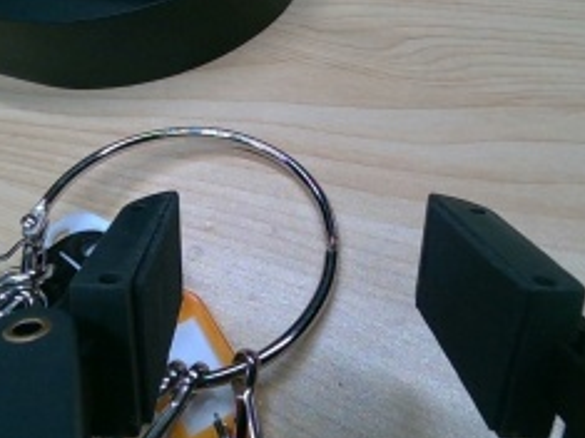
What's the 3D distance the point at (409,13) to the point at (125,426)? Reply in plain English.
The distance is about 0.189 m.
Okay, the point at (215,215) versus the point at (387,73): which one's closer to the camera? Reply in plain English.
The point at (215,215) is closest.
Let me know the depth of the point at (397,252). Reply in plain English.
It's 0.147 m away.
What's the depth of the point at (299,369) in this frame? Reply in plain English.
The depth is 0.130 m.
